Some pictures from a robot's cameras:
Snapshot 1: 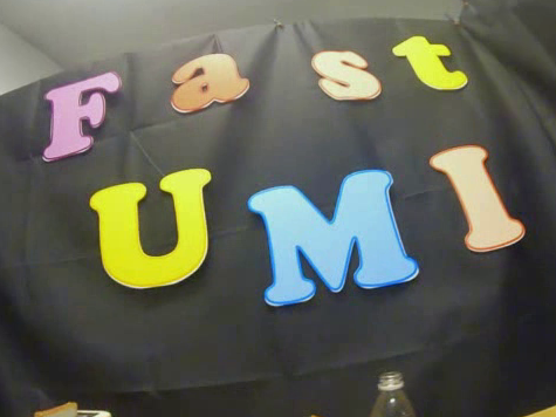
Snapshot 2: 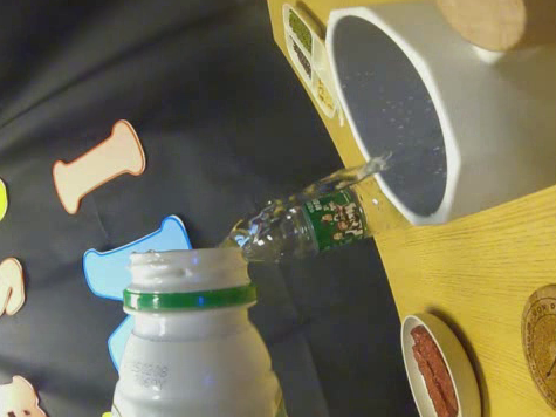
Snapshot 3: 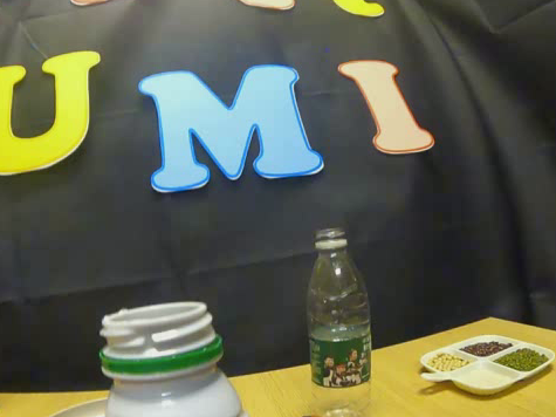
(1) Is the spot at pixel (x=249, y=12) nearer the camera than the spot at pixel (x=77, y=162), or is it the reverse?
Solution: The spot at pixel (x=77, y=162).
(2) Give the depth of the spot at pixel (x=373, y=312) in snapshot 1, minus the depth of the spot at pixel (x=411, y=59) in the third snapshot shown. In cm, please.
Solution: -17.2 centimeters.
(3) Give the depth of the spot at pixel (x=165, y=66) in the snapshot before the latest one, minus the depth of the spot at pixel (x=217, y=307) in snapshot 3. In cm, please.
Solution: 21.6 centimeters.
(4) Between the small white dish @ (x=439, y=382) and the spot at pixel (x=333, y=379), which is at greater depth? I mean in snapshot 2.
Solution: The spot at pixel (x=333, y=379).
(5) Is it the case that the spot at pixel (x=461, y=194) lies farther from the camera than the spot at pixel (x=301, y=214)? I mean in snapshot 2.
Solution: No.
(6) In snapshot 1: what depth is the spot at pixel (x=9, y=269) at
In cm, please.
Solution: Around 83.4 centimeters.
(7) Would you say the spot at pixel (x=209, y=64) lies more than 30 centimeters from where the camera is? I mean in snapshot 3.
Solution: Yes.
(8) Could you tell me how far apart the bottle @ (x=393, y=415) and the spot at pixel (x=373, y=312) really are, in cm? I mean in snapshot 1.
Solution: Around 37.9 centimeters.
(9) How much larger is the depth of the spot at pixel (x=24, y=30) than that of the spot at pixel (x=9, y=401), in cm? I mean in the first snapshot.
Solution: Around 86.9 centimeters.
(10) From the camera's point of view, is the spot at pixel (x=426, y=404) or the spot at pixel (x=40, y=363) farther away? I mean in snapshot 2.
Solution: The spot at pixel (x=40, y=363).
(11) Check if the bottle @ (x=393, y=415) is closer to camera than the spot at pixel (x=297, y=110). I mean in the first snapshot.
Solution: Yes.
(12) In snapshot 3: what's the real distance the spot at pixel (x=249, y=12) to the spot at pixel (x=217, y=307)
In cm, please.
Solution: Around 77.8 centimeters.
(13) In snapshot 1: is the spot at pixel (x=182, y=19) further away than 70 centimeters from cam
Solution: Yes.
